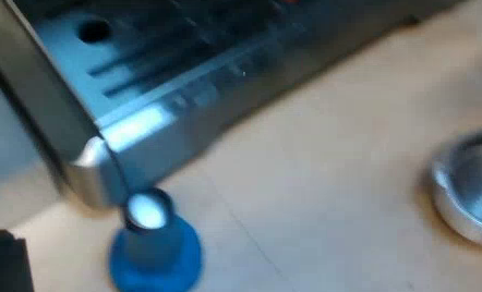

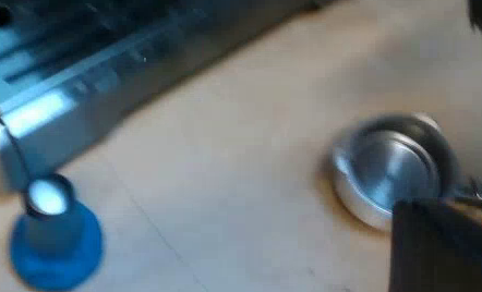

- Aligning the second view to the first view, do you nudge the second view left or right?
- Right
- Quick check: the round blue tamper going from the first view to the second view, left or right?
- Left
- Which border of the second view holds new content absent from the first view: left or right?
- Right
